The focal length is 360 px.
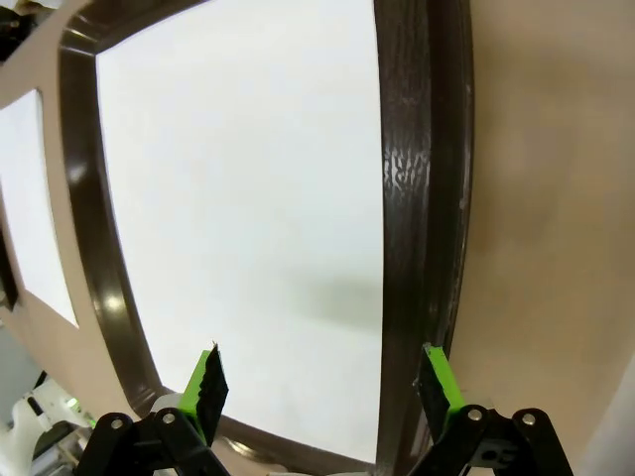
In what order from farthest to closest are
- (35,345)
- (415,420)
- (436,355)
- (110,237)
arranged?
1. (35,345)
2. (110,237)
3. (415,420)
4. (436,355)

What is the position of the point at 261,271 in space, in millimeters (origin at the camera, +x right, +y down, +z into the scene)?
(-32, 13, 200)

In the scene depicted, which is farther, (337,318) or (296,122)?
(337,318)

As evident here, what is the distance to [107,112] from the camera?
8.67 inches

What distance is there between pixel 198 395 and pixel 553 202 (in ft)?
0.509

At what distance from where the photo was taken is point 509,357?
6.19 inches

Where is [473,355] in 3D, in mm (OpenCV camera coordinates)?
(80, 55, 166)

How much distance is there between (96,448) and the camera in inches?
2.79

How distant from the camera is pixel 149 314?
0.271 meters

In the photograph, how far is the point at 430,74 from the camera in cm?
12.7

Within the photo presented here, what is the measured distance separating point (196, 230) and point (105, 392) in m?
0.374

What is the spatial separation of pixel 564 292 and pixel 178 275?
0.232 meters

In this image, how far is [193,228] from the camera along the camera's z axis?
21.4 cm

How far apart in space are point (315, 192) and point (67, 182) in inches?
8.52

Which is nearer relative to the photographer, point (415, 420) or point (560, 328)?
point (560, 328)

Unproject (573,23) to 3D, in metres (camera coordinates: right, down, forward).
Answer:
(0.105, -0.092, 0.097)

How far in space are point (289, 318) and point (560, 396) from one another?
15.8cm

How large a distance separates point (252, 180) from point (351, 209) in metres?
0.056

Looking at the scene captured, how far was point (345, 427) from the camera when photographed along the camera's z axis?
21.3 centimetres

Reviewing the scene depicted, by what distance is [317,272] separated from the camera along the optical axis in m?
0.183

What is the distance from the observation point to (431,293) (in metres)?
0.158

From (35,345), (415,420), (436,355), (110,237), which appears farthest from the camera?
(35,345)

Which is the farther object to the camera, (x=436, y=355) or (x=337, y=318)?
(x=337, y=318)
